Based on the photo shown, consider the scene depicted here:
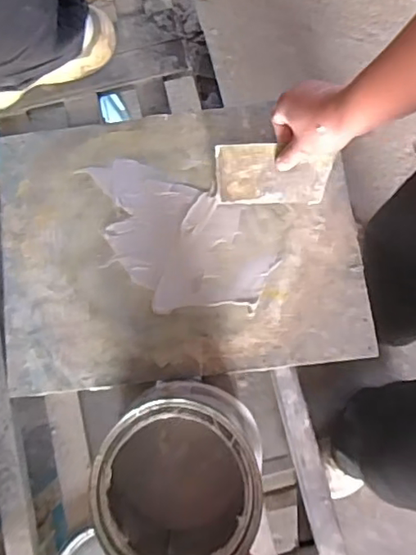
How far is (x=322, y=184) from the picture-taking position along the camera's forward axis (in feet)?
2.264

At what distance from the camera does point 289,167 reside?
2.241 feet

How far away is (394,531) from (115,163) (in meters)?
1.100

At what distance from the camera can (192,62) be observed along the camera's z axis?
0.734 metres

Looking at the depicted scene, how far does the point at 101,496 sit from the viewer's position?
566 millimetres

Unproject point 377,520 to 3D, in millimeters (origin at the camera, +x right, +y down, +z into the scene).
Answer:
(370, 510, 1407)

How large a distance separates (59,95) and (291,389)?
481mm

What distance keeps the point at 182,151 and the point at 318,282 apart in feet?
0.772

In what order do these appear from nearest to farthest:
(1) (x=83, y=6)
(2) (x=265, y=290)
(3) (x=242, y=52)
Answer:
(1) (x=83, y=6)
(2) (x=265, y=290)
(3) (x=242, y=52)

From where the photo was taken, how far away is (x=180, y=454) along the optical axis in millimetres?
728

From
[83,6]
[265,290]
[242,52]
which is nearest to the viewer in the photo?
[83,6]

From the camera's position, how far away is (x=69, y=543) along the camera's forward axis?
0.719m

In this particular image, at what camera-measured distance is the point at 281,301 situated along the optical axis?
27.82 inches

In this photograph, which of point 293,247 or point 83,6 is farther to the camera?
point 293,247

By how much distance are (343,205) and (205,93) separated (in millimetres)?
233

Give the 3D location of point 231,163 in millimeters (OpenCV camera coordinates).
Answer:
(29, -146, 694)

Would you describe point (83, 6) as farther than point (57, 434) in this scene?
No

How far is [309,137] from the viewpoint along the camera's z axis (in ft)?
1.996

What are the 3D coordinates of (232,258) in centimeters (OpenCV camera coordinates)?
(2.9, -3.0, 71.0)

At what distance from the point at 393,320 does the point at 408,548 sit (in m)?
0.617

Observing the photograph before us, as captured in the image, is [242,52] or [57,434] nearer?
[57,434]

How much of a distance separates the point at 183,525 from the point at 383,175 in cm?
103.6

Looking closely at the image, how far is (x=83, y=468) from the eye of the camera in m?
0.723
